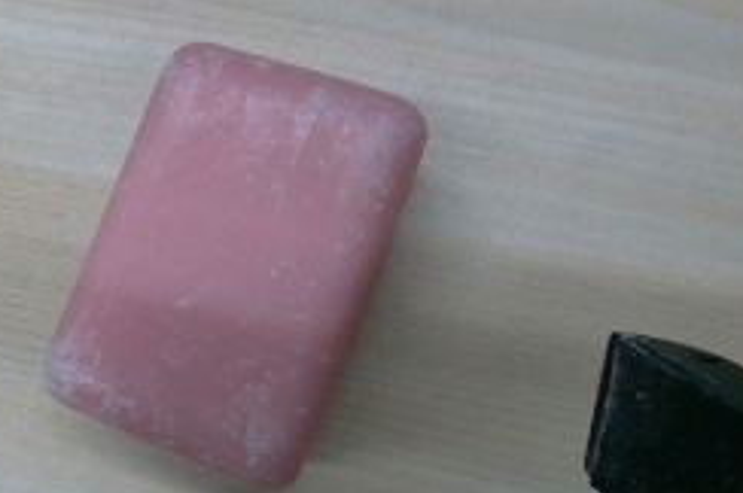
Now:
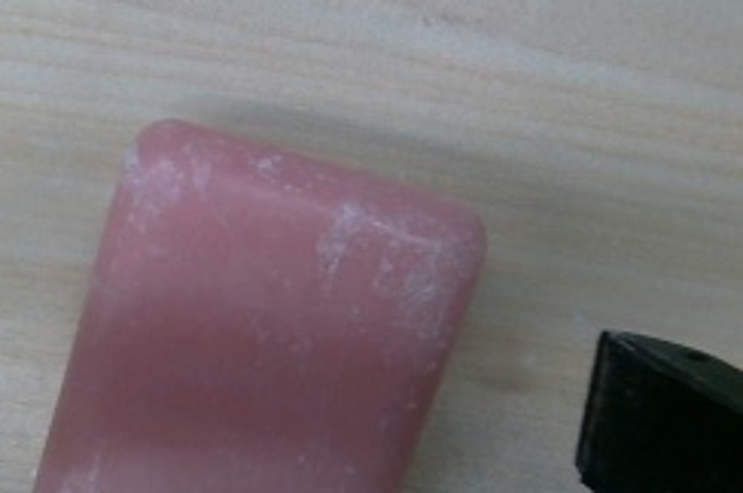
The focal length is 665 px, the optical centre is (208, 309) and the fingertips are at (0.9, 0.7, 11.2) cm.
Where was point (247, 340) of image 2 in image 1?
[238, 182]
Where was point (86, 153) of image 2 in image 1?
[139, 98]
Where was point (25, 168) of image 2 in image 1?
[90, 107]
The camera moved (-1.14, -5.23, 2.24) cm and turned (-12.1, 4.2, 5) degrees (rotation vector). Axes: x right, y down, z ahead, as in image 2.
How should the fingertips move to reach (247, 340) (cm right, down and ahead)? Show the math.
Same point in image 1: (238, 182)
Lens distortion: small
Without the rotation = (238, 182) rotated by (12.1, -4.2, -5) degrees = (171, 28)
Parallax in y = 28 − 340 = -312 px
Pixels from centre = 28 − 309 = -281 px
Depth = (focal length × move down − pixels from centre × move ahead) ÷ parallax = (665 × (-5.23) − (-281) × 2.24) ÷ (-312) = (-3477.95 − (-629.44)) ÷ (-312) = -2848.51 ÷ (-312) = 9.1 cm
Right of the camera = (x − centre x) × depth ÷ focal length = (247 − 208) × 9.1 ÷ 665 = 0.5 cm
Down from the camera = (y − centre y) × depth ÷ focal length = (340 − 309) × 9.1 ÷ 665 = 0.4 cm
Offset = (right, down, depth) − fingertips = (0.5, 0.4, 9.1) − (0.9, 0.7, 11.2) = (-0.4, -0.3, -2.1) cm
Between the fingers? yes
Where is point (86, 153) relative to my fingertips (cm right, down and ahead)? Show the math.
Same point in image 1: (139, 98)
Lens distortion: small
Without the rotation = (139, 98) rotated by (12.1, -4.2, -5) degrees = (53, -64)
Parallax in y = -64 − 153 = -217 px
Pixels from centre = -64 − 309 = -373 px
Depth = (focal length × move down − pixels from centre × move ahead) ÷ parallax = (665 × (-5.23) − (-373) × 2.24) ÷ (-217) = (-3477.95 − (-835.52)) ÷ (-217) = -2642.43 ÷ (-217) = 12.2 cm
Right of the camera = (x − centre x) × depth ÷ focal length = (86 − 208) × 12.2 ÷ 665 = -2.2 cm
Down from the camera = (y − centre y) × depth ÷ focal length = (153 − 309) × 12.2 ÷ 665 = -2.9 cm
Offset = (right, down, depth) − fingertips = (-2.2, -2.9, 12.2) − (0.9, 0.7, 11.2) = (-3.1, -3.6, 1.0) cm
Between the fingers? no
